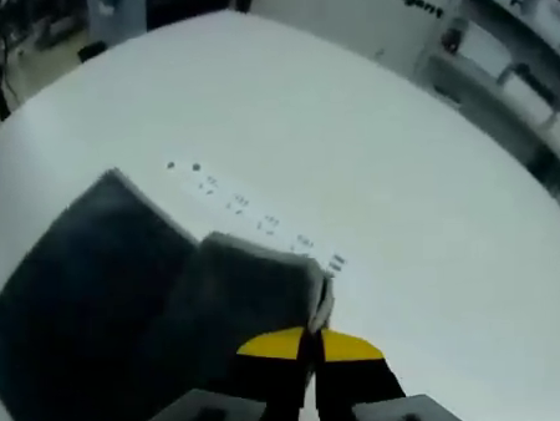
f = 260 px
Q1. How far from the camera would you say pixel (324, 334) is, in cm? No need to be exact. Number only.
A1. 10

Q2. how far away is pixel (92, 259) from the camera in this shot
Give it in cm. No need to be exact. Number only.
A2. 21

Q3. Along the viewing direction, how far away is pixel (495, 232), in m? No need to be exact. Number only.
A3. 0.34

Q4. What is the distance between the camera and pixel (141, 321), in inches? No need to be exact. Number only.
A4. 8

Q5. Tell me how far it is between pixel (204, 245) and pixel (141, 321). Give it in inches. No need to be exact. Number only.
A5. 4

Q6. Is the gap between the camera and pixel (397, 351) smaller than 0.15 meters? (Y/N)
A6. N

